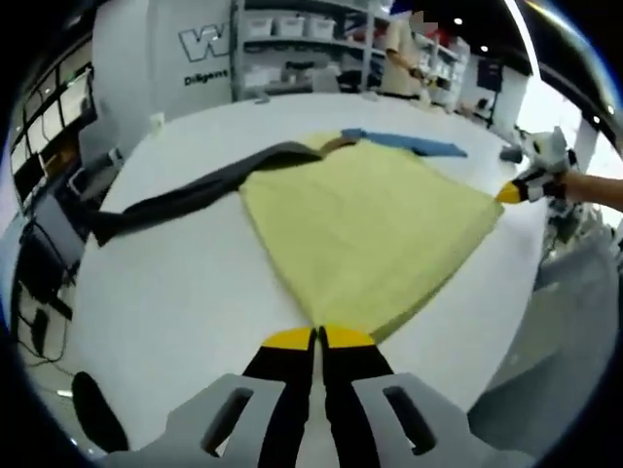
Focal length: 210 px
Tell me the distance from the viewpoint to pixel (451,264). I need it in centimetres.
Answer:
About 20.6 centimetres from the camera.
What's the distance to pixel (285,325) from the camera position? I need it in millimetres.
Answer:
Estimated at 165 millimetres.
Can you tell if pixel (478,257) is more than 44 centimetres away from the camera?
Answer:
no
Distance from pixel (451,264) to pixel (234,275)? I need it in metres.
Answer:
They're about 0.241 metres apart.
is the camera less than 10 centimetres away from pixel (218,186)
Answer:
no
